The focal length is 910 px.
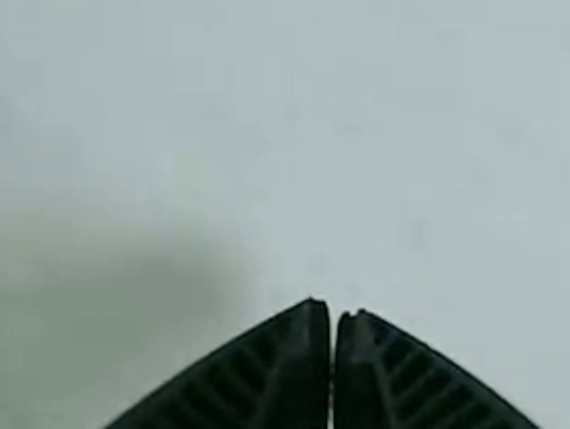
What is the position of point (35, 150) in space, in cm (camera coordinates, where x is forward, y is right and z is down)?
(14.1, -3.7, -1.0)

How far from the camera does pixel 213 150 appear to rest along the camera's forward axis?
0.144 metres

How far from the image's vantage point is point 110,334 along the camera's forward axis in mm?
146

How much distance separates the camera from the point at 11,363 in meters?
0.145

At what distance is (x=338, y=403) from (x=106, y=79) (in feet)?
0.197

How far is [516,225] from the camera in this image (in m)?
0.153

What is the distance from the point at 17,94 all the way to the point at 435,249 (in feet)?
0.228

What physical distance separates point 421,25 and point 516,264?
1.72 inches

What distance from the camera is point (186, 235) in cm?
14.5

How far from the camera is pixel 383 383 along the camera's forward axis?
0.112 m

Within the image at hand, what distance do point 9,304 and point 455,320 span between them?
0.072 metres

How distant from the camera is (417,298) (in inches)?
5.99

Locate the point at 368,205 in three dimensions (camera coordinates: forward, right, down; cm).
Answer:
(14.8, 1.4, -0.1)

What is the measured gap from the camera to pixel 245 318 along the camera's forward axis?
14.8cm

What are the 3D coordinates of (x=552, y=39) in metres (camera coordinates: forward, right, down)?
(0.149, 0.045, -0.029)

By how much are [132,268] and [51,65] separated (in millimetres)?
33

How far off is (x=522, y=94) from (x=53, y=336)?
85 millimetres

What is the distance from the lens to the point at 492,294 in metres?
0.154
